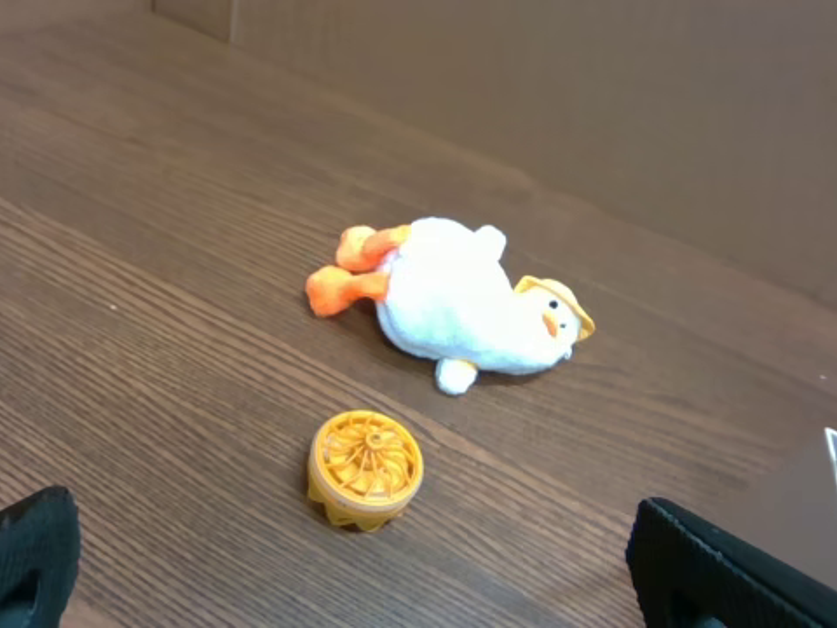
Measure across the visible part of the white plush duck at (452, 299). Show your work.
Actual size ≈ 14.9 cm
Endpoints: (346, 234), (556, 362)
Size in the image = sqrt((556 - 346)^2 + (362 - 234)^2) = 246 px
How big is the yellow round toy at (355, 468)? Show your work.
Actual size ≈ 5.1 cm
Endpoints: (308, 460), (421, 481)
Size in the image = sqrt((421 - 308)^2 + (481 - 460)^2) = 115 px
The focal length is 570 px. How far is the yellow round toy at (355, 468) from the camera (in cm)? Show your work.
Distance from the camera = focal length * actual size / size in the image = 570 * 5.1 / 115 = 25.3 cm
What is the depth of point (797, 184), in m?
0.498
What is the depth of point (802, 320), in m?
0.506
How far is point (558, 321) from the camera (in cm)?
33.8
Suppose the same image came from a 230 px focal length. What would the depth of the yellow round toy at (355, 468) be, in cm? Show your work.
Distance from the camera = focal length * actual size / size in the image = 230 * 5.1 / 115 = 10.2 cm
